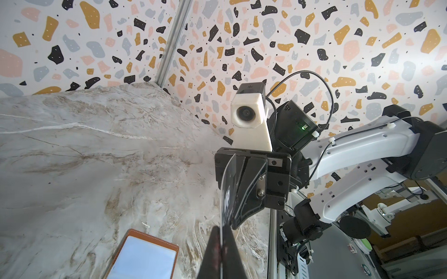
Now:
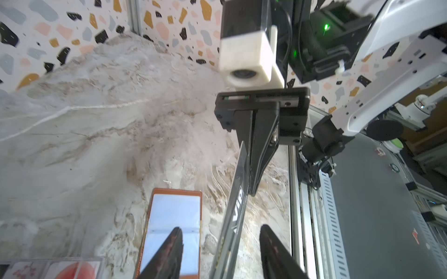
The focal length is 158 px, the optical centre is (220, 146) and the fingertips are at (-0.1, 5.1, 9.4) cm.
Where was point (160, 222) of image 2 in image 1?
[125, 273]
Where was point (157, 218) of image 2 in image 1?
[122, 267]
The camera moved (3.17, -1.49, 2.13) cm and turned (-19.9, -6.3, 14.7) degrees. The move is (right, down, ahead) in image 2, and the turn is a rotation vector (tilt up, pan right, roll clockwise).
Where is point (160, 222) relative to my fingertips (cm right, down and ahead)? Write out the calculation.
Match in image 1: (125, 273)
Lens distortion: small, but non-square pixels can throw off triangulation
Depth ≈ 28.8 cm
Right of the camera ≈ -10.9 cm
Down from the camera ≈ 13.0 cm
Offset = (right, down, depth) - fingertips = (-10.9, 13.0, 28.8) - (-0.1, 5.1, 9.4) = (-10.8, 7.9, 19.4) cm
If I closed now, would that point be between the fingertips? no
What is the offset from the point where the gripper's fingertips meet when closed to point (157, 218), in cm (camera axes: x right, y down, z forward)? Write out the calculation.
Match in image 1: (122, 267)
Lens distortion: small, but non-square pixels can throw off triangulation
Depth ≈ 29.0 cm
Right of the camera ≈ -11.6 cm
Down from the camera ≈ 12.4 cm
Offset = (right, down, depth) - fingertips = (-11.6, 12.4, 29.0) - (-0.1, 5.1, 9.4) = (-11.5, 7.3, 19.6) cm
If I closed now, would that point be between the fingertips? no
